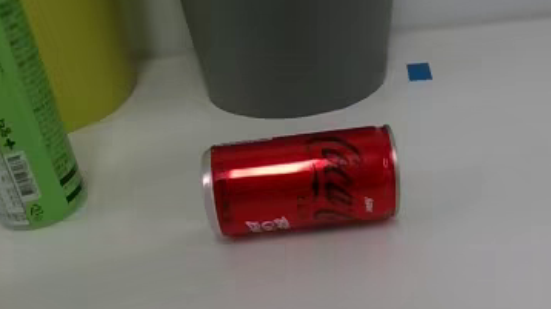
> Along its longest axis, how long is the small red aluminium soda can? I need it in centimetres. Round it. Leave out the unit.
10
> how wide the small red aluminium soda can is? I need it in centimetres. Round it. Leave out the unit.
5
